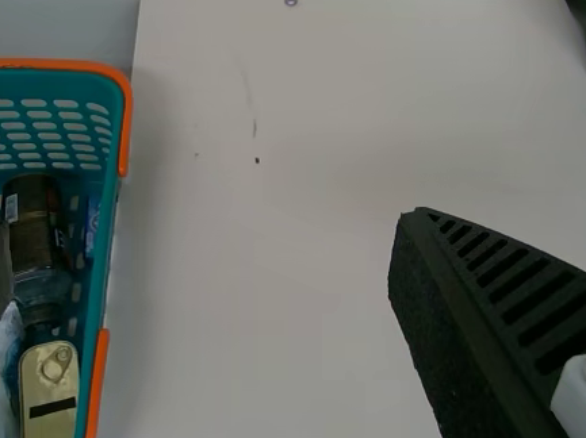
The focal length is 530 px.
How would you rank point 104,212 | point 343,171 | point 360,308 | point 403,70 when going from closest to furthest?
point 104,212 → point 360,308 → point 343,171 → point 403,70

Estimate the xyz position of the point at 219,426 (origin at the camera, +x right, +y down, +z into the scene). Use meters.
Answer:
(-0.056, 0.157, 0.408)

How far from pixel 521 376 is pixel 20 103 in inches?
21.34

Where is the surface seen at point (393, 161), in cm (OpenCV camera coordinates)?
(9.5, -5.6, 51.5)

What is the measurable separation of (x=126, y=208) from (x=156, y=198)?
28 millimetres

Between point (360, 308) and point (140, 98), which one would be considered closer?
point (360, 308)

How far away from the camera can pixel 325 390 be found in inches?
16.82

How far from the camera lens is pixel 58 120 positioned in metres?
0.529

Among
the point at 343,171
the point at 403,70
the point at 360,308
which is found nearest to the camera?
the point at 360,308

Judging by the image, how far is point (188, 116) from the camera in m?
0.510

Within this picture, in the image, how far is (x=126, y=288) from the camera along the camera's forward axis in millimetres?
439

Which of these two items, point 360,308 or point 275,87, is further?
point 275,87

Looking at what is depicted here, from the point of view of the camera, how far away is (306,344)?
17.29 inches

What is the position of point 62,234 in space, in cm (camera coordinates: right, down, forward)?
(-24.7, 1.7, 54.8)

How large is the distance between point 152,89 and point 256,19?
0.144 m

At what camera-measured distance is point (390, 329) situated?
45.2cm

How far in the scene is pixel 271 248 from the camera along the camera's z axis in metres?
0.467

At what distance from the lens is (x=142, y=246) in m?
0.455

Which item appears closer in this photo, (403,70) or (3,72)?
(3,72)

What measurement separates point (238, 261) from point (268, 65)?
21.6 centimetres

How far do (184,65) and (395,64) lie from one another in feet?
0.732

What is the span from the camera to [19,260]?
509 millimetres

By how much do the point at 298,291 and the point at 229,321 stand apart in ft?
0.207
